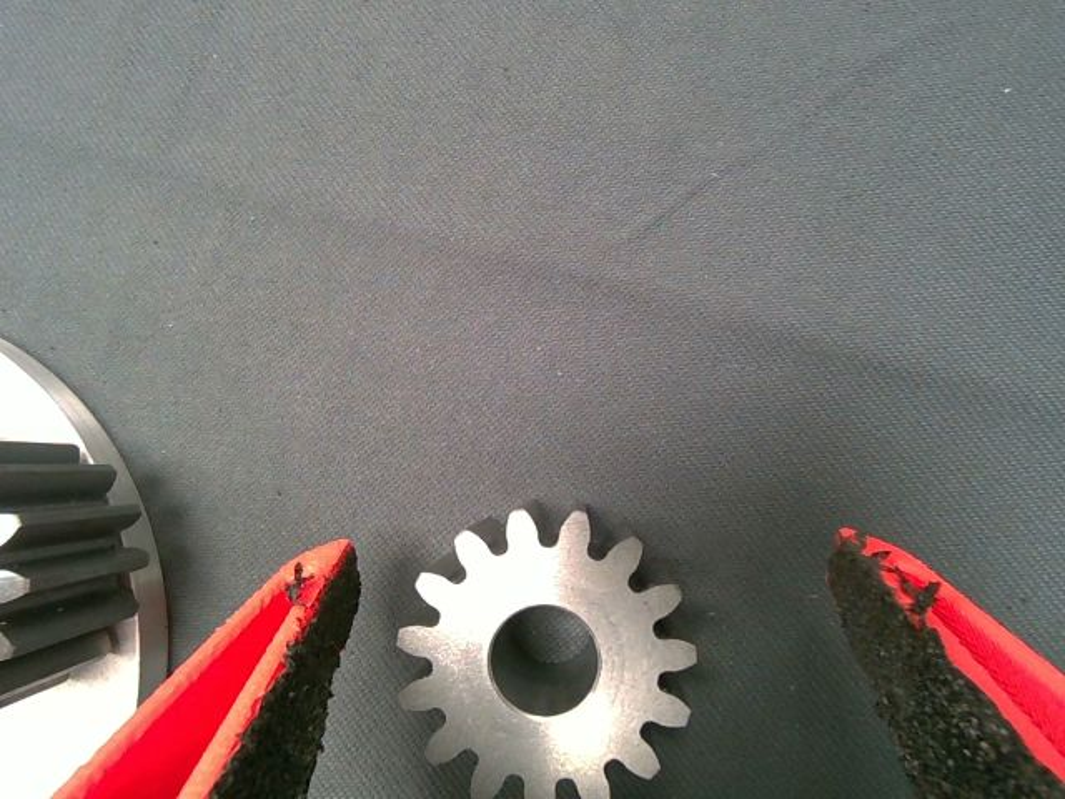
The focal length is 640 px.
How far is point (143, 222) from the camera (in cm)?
13.0
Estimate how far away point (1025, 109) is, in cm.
12.2
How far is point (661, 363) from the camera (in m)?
0.122
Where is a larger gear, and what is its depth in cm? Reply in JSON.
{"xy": [571, 744], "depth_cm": 9.1}
